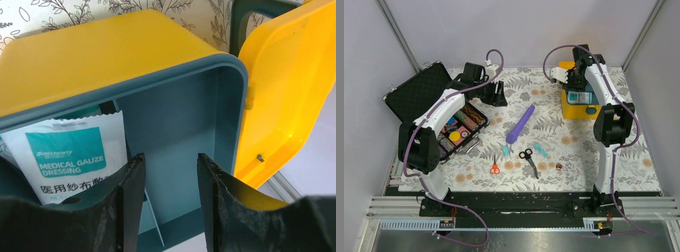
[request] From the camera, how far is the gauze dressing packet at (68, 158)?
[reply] 5.0 in.
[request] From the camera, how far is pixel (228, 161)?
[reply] 7.6 in.
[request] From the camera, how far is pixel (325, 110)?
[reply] 13.2 in.
